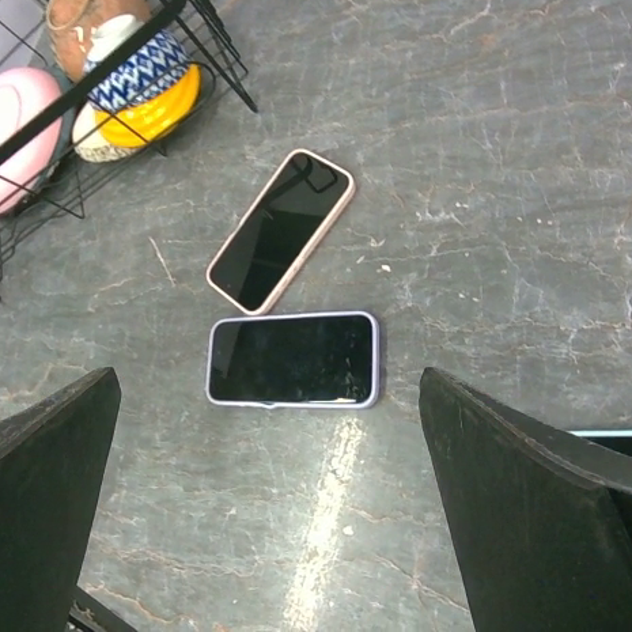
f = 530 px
I need to move sideways to line up with the phone at x=309, y=190, and the move is 0.035 metres to the right.
I need to move sideways to line up with the pink case at x=333, y=216, and the move is 0.054 metres to the right.
The fingertips would draw even with the phone at x=309, y=190 after a forward move of 0.303 metres.
